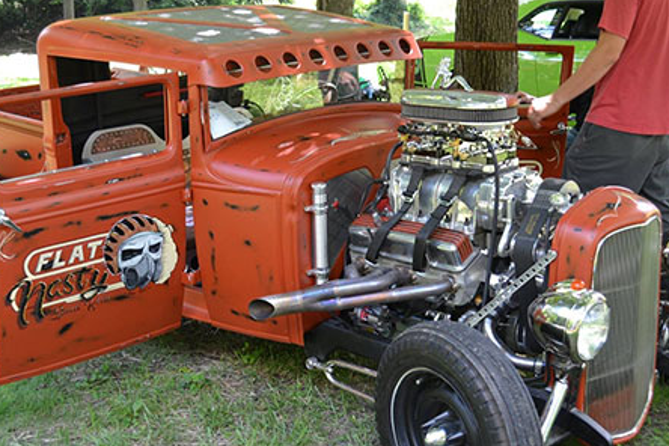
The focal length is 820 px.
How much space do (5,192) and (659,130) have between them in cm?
284

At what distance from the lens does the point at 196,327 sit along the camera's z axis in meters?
4.62

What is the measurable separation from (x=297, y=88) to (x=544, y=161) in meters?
1.66

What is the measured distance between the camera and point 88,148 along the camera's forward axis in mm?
4336

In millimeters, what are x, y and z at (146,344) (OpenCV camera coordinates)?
(-1025, 663, 4430)

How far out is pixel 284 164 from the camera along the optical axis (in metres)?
3.56

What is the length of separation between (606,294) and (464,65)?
3.40 metres

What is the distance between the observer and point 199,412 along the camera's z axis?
372 cm

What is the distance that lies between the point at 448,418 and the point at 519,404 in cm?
33

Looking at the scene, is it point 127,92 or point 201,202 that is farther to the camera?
point 127,92

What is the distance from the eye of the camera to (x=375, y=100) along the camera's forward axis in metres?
4.72

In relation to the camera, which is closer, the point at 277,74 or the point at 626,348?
the point at 626,348

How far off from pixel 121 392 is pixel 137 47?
5.44 feet

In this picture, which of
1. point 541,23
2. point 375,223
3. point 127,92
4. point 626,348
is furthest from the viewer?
point 541,23

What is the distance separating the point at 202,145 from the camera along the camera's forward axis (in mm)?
3809

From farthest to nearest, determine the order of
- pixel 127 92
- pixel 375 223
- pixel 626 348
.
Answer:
pixel 127 92, pixel 375 223, pixel 626 348

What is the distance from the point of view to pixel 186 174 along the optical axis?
12.9 feet

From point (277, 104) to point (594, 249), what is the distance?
1.95m

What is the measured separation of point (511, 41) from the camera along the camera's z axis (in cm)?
589

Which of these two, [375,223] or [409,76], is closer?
[375,223]

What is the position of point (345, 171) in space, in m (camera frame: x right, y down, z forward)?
(0.05, -0.23, 3.72)

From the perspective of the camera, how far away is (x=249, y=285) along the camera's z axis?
12.1 ft

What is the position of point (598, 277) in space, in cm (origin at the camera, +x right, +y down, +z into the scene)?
(94, 20, 290)
